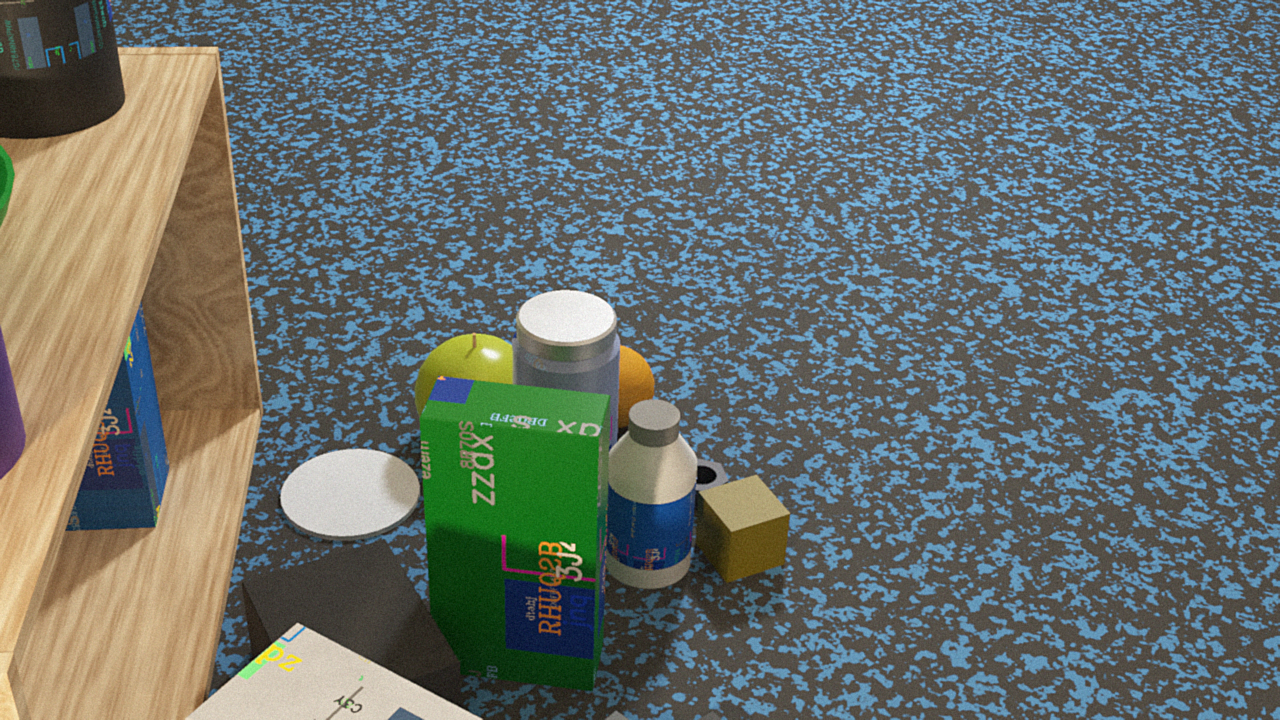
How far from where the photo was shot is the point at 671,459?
36.31 inches

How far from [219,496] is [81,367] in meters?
0.351

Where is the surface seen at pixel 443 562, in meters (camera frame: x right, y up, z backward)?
(-0.106, -0.110, -0.851)

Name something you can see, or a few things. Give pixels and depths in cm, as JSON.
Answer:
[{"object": "box", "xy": [517, 528], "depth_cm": 83.0}, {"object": "cube", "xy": [742, 528], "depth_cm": 95.1}]

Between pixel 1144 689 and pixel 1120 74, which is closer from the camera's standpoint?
pixel 1144 689

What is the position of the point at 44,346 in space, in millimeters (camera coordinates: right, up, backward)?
(-258, 6, -680)

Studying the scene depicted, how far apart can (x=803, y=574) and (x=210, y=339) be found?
1.386 feet

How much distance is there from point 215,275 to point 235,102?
1.738 feet

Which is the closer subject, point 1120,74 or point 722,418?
point 722,418

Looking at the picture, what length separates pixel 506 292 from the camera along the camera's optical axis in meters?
1.240

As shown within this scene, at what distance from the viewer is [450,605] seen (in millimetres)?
869

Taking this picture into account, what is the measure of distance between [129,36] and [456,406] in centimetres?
99.3

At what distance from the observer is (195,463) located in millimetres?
1034

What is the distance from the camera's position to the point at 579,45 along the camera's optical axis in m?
1.647

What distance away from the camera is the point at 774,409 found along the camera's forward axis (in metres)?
1.123

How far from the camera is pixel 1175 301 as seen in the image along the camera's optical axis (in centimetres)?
126.5

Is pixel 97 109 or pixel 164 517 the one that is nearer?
pixel 97 109

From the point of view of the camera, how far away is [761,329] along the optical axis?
3.967 ft
